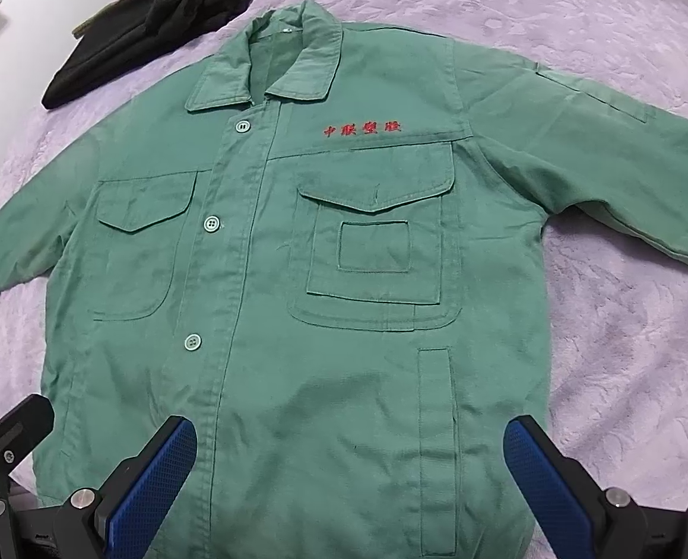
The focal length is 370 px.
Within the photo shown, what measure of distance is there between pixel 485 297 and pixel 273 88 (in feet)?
0.962

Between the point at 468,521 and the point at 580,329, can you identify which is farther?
the point at 580,329

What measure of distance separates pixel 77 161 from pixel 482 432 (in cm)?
59.7

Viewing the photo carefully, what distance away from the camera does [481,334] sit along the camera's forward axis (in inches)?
9.19

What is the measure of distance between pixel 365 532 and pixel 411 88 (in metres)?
0.360

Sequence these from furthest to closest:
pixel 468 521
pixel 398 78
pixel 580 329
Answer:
1. pixel 398 78
2. pixel 580 329
3. pixel 468 521

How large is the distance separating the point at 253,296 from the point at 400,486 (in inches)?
7.12

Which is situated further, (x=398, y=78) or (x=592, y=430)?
(x=398, y=78)

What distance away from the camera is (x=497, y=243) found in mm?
247

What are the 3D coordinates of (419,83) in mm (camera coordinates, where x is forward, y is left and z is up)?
(300, -67, 181)

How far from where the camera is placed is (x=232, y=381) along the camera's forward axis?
26.5 cm

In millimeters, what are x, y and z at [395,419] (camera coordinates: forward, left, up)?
(230, -34, -93)

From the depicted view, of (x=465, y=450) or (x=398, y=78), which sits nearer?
(x=465, y=450)

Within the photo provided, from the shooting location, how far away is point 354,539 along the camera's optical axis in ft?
0.668

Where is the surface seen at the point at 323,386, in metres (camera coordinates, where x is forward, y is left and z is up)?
(0.250, 0.014, -0.074)

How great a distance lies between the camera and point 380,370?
245mm

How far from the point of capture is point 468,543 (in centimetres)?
18.2

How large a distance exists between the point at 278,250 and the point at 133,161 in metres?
0.236

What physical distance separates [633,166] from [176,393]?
0.447 metres

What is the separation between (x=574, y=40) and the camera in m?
0.294

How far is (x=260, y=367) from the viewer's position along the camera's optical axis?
0.265 m

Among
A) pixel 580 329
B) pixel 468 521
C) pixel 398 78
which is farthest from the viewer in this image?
pixel 398 78

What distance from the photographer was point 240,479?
0.235 meters
